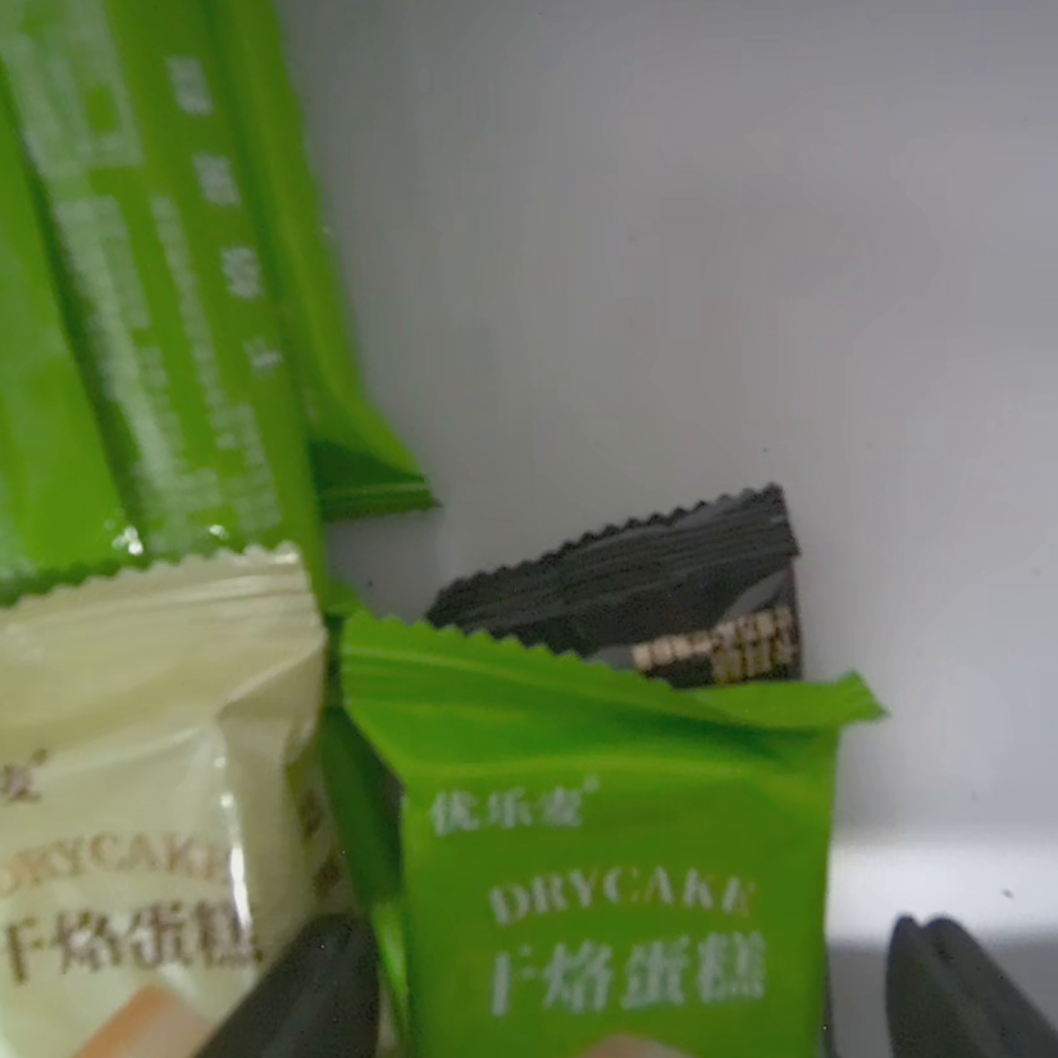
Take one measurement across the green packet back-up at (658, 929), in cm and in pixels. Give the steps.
Real size ≈ 4.5 cm
Endpoints: (363, 894), (824, 950)
Size in the image = sqrt((824 - 363)^2 + (950 - 894)^2) = 464 px
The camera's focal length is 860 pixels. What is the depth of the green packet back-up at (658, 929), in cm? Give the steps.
Depth = focal length * real size / size in the image = 860 * 4.5 / 464 = 8.3 cm
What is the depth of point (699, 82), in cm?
9.9
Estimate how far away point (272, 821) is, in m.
0.081
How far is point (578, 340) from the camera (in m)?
0.104
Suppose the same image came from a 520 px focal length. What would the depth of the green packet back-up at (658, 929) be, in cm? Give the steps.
Depth = focal length * real size / size in the image = 520 * 4.5 / 464 = 5.0 cm
